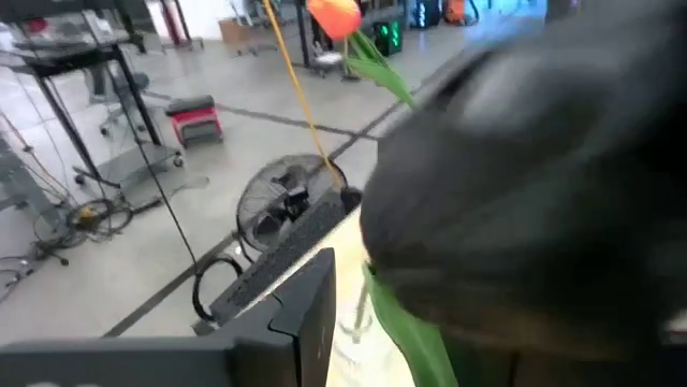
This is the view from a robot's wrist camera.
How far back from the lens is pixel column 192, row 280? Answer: 1.71 m
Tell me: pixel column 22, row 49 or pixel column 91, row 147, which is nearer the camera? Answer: Pixel column 22, row 49
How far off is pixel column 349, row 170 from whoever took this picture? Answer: 2.52 m
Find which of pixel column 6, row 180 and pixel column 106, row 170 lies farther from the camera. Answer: Pixel column 106, row 170
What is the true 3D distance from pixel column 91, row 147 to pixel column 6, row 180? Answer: 0.99 m
